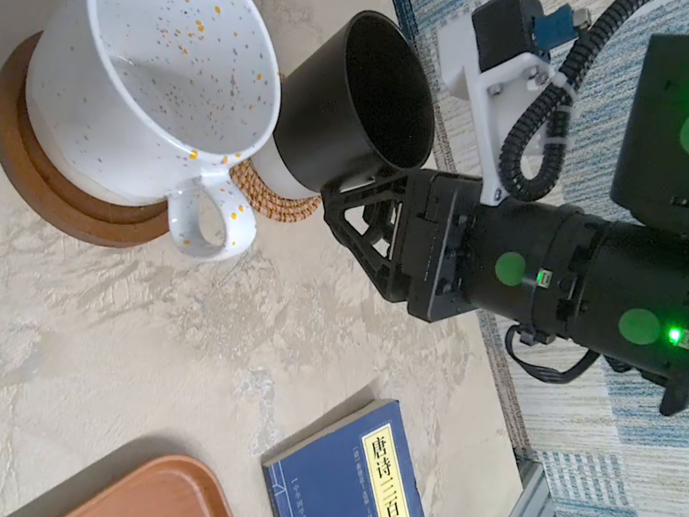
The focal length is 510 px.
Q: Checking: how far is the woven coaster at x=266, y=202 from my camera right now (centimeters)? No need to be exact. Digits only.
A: 36
